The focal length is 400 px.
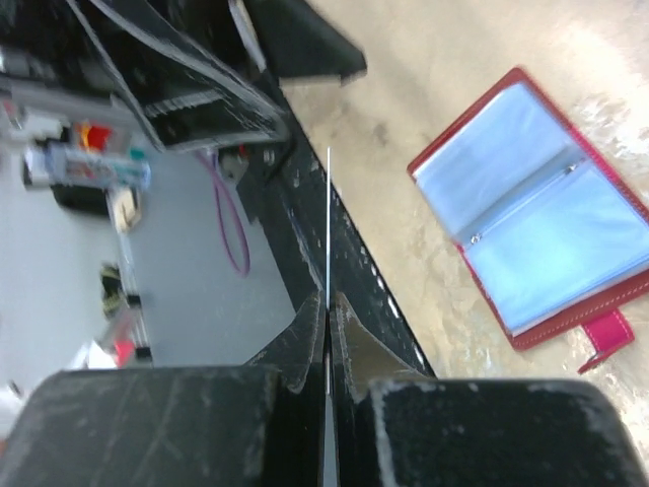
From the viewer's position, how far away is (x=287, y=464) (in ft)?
0.162

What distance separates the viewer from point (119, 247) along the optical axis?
2.783ft

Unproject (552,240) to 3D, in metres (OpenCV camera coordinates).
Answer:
(0.130, -0.005, 0.235)

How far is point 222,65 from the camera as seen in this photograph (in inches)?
6.72

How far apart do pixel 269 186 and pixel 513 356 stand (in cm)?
31.0

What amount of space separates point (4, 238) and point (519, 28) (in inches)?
113.08

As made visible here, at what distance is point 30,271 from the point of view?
227.9cm

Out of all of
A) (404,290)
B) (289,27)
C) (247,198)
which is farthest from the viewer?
(247,198)

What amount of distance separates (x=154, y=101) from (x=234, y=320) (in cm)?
34.9

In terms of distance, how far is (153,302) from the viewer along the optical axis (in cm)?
70.2

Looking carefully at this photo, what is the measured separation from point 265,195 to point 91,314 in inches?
93.43

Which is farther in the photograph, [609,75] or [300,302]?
[300,302]

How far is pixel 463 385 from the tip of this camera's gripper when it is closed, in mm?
117

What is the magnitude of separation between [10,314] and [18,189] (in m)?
0.860

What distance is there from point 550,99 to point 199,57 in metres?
0.208

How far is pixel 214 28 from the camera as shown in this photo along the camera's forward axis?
0.761 ft

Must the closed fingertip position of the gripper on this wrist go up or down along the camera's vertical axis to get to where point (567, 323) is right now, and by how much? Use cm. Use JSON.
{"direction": "down", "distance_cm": 2.5}

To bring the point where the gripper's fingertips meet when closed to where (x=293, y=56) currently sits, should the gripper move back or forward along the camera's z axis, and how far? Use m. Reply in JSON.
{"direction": "forward", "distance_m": 0.079}

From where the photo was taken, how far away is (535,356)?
0.249 meters

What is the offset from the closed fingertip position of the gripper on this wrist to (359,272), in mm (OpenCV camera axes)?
(25, 2, 208)

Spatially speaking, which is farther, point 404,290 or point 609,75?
point 404,290

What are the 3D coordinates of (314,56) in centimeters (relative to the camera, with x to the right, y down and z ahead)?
(-1.0, -10.7, 21.9)

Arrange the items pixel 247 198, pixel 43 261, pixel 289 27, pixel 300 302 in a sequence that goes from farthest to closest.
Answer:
pixel 43 261 → pixel 247 198 → pixel 300 302 → pixel 289 27

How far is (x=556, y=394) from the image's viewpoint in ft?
0.106

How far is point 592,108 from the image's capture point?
231 millimetres

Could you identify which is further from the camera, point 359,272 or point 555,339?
point 359,272

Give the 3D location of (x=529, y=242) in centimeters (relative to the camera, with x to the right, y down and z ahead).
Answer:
(12.1, -0.4, 24.4)
